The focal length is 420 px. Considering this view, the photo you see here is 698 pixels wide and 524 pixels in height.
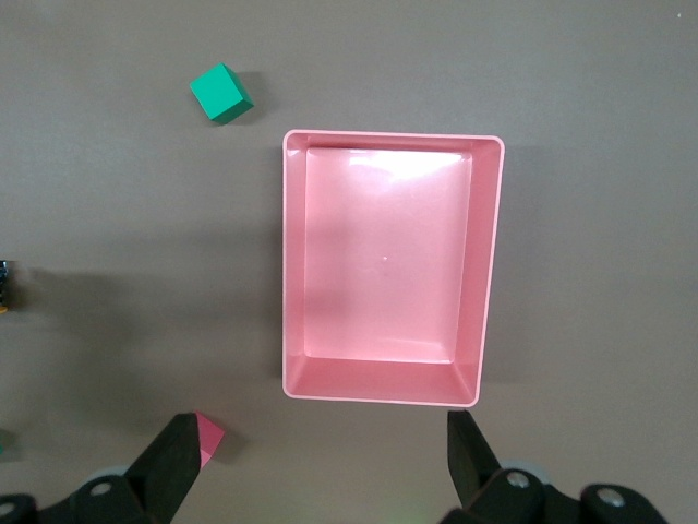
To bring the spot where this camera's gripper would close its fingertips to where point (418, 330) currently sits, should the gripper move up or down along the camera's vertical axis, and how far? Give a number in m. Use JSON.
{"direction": "down", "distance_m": 0.035}

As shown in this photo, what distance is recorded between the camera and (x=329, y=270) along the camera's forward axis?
593 mm

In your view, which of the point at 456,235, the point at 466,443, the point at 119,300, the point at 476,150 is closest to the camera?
the point at 466,443

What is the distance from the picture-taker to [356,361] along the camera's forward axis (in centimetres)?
61.2

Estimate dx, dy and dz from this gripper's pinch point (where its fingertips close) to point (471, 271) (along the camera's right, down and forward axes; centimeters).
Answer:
(16.6, -5.0, 38.2)

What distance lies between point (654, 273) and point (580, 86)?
270mm

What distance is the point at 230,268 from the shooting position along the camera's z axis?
599 millimetres

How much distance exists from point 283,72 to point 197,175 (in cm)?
17.7

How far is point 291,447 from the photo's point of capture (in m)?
0.653

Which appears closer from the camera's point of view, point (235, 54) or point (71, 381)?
point (235, 54)

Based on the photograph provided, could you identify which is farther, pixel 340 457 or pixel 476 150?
pixel 340 457

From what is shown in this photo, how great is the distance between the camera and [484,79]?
1.738 feet

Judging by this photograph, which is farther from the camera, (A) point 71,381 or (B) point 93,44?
(A) point 71,381

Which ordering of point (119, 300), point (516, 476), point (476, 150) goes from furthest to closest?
1. point (119, 300)
2. point (476, 150)
3. point (516, 476)

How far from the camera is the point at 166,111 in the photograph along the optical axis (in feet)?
1.833

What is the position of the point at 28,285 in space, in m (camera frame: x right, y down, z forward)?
(-0.479, 0.032, 0.619)

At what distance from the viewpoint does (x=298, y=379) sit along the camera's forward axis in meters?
0.556

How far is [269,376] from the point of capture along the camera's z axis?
630 mm

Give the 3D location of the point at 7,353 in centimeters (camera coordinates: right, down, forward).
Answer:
(-53.1, 13.8, 64.5)

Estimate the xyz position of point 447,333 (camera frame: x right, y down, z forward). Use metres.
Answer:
(0.137, 0.099, 0.601)

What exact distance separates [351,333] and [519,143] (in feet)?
1.123

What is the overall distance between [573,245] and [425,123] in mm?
257

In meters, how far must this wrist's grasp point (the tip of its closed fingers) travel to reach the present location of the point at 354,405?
0.494

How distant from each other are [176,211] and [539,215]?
1.625 ft

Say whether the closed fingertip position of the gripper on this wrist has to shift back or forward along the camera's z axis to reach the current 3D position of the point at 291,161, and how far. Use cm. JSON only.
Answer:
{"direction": "forward", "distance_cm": 32.8}

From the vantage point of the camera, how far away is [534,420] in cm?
62.2

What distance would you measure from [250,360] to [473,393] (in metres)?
0.320
